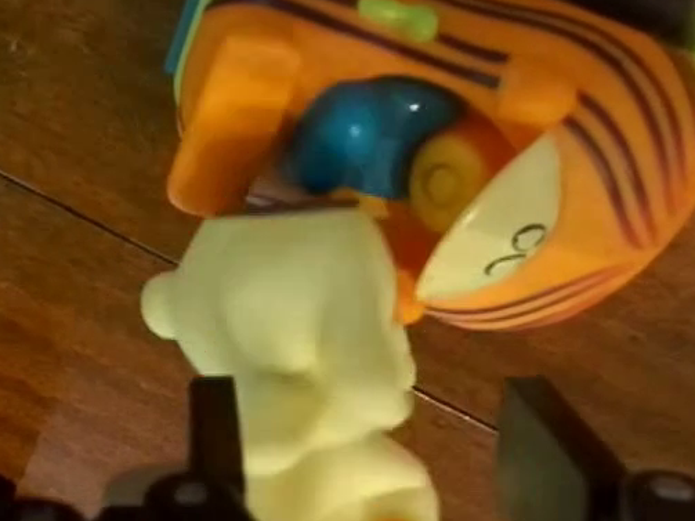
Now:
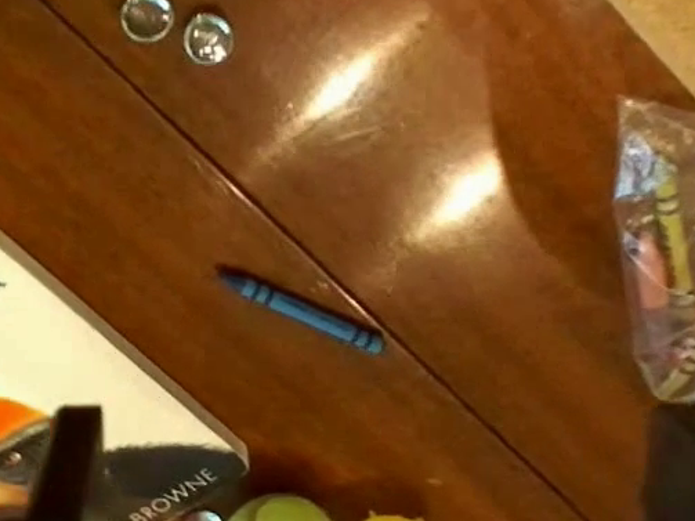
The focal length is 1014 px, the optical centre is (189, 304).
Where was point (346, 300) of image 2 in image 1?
out of view
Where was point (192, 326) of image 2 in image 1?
out of view
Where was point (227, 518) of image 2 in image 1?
out of view
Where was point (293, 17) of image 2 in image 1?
hidden
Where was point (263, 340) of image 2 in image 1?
out of view
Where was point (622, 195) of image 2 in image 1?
out of view
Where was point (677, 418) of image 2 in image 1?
on the gripper
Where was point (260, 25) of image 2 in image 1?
hidden
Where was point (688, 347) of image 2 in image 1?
out of view
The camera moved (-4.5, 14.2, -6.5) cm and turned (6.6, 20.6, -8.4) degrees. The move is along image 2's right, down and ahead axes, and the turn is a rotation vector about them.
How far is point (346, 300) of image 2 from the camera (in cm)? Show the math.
In image 1: out of view, so can't triangulate
Depth by eye ≈ 44.9 cm
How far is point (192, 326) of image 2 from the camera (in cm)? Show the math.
In image 1: out of view, so can't triangulate
Depth by eye ≈ 45.8 cm
